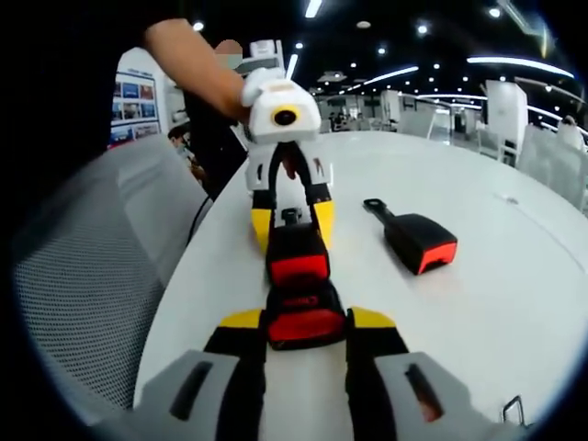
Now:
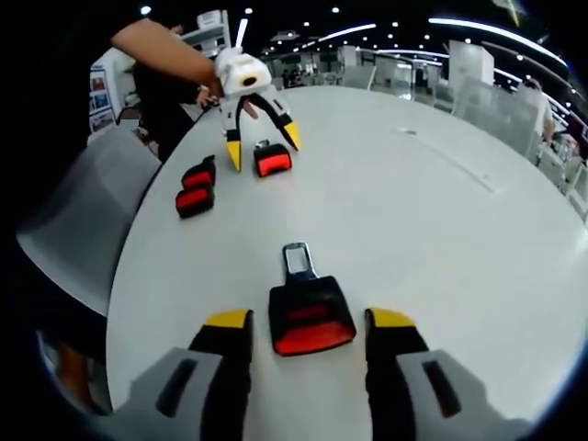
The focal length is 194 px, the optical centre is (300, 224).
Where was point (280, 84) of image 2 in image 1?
[327, 126]
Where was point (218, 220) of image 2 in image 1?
hidden
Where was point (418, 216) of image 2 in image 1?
out of view
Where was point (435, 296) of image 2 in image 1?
out of view
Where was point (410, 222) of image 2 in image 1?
out of view
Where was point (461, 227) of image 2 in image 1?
out of view
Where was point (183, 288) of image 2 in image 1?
out of view
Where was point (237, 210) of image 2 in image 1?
hidden
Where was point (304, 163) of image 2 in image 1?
hidden
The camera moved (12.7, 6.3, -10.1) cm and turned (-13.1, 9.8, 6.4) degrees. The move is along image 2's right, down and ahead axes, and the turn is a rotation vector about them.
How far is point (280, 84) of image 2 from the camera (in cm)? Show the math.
Same point in image 1: (327, 126)
Lens distortion: too large to triangulate
Estimated depth ≈ 388.0 cm
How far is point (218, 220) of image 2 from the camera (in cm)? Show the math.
Same point in image 1: hidden, so can't triangulate
Estimated depth ≈ 21.3 cm
